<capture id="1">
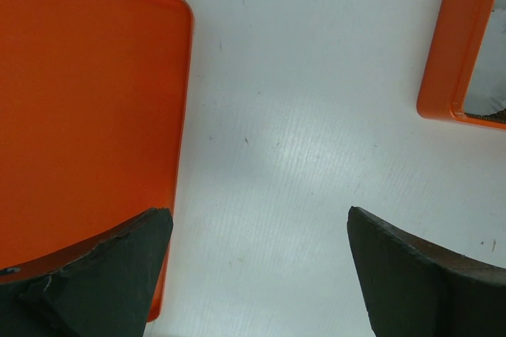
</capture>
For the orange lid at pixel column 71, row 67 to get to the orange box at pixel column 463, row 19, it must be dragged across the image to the right.
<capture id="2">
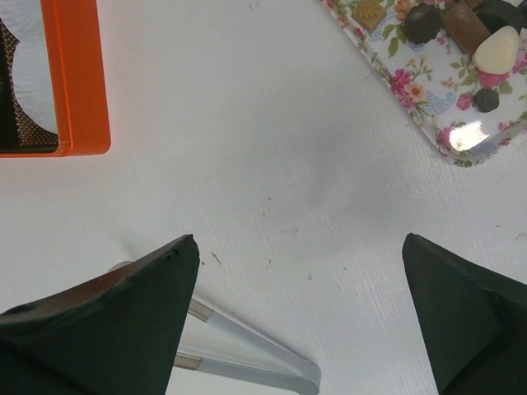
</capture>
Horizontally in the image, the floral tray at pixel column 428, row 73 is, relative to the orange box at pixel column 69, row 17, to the right.
